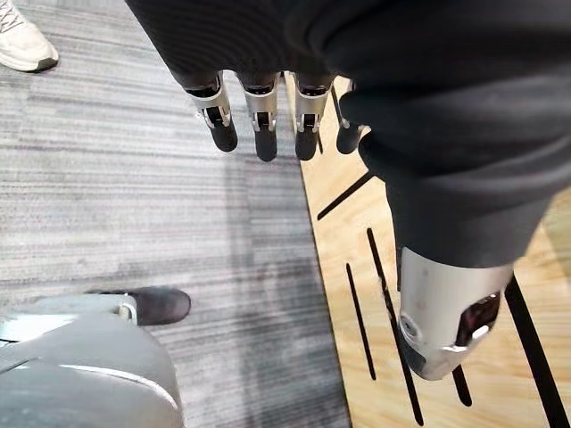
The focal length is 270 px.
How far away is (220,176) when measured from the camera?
2.234 feet

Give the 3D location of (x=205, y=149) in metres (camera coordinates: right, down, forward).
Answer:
(-0.226, -0.190, 0.695)

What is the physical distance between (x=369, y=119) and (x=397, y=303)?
0.374 metres

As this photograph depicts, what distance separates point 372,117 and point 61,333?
288 mm

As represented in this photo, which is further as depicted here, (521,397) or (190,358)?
(190,358)

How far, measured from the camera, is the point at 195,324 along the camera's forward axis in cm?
54.3

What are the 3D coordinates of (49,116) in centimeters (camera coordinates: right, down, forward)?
(-54.0, -23.6, 59.4)

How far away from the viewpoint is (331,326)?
2.063 ft

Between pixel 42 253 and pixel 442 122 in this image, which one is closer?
pixel 442 122

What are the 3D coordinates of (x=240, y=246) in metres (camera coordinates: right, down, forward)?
(-0.123, 0.056, 0.630)

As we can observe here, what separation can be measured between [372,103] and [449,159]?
21 mm

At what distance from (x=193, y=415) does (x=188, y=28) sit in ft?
1.966

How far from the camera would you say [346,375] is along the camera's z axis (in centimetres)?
53.4

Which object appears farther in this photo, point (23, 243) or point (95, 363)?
point (23, 243)

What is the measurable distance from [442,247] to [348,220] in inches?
17.05

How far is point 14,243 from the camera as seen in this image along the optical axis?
493mm

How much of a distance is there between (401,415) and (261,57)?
47.8cm

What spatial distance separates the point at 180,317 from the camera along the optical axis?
537mm

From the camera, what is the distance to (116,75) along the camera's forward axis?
687 mm

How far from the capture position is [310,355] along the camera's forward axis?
59.2 cm

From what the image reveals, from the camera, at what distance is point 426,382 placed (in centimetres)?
34.4

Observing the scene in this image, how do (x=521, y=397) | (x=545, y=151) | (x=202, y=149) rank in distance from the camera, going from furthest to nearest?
(x=202, y=149), (x=521, y=397), (x=545, y=151)

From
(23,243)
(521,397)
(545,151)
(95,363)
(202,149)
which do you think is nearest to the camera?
(545,151)
